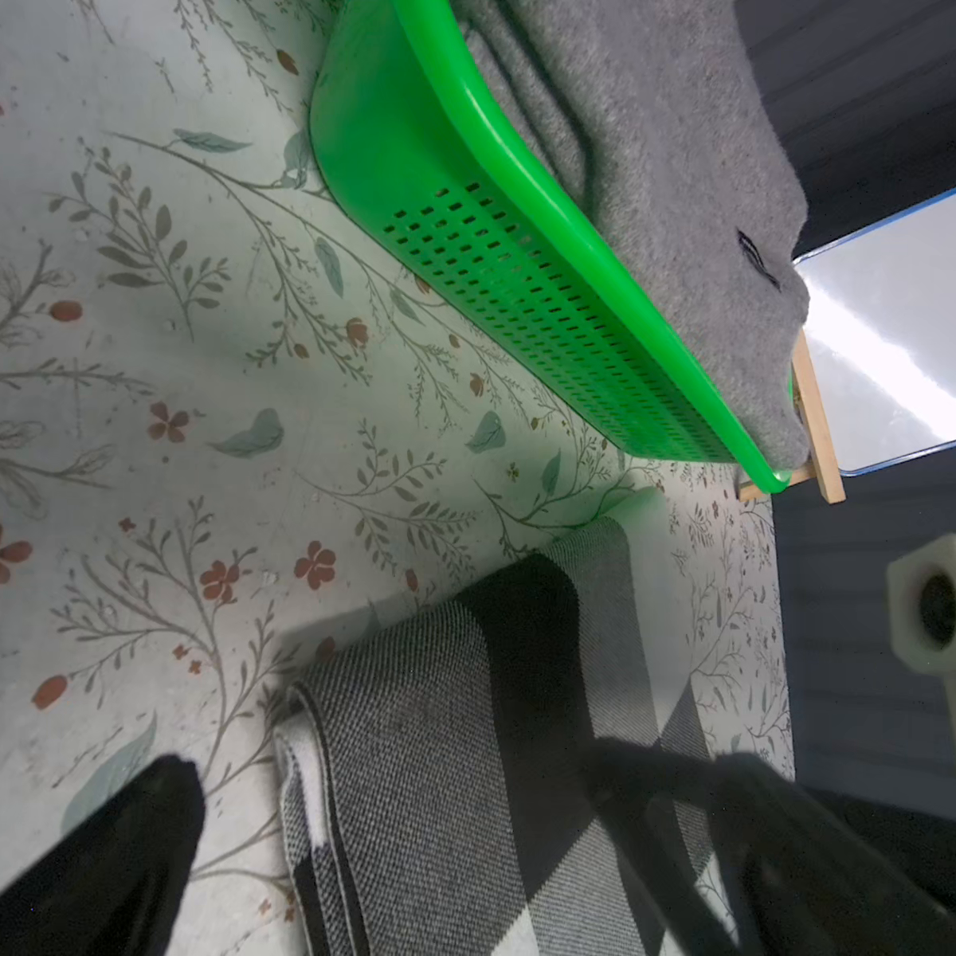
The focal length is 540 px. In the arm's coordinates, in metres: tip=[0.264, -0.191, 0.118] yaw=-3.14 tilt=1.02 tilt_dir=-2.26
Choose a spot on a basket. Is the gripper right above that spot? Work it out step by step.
Basket: at (436, 177)
Spot straight below the gripper: (205, 714)
Offset right in the picture: about 0.034 m
Offset up in the picture: about 0.164 m
Picture right, in the arm's axes = (cos(yaw), sin(yaw)) = (cos(-3.14), sin(-3.14)) = (-1.000, -0.002)
Picture up, in the arm's axes = (-sin(yaw), cos(yaw)) = (0.002, -1.000)
Move = offset right * picture right + offset up * picture up = 0.034 * (-1.000, -0.002) + 0.164 * (0.002, -1.000) = (-0.034, -0.164) m
Target = tip + move = (0.264, -0.191) + (-0.034, -0.164) = (0.230, -0.355) m
Length of the move = sqrt((-0.034)^2 + (-0.164)^2) = 0.167 m
Lined up (within 0.02 m)? 0.167 >= 0.02, so no
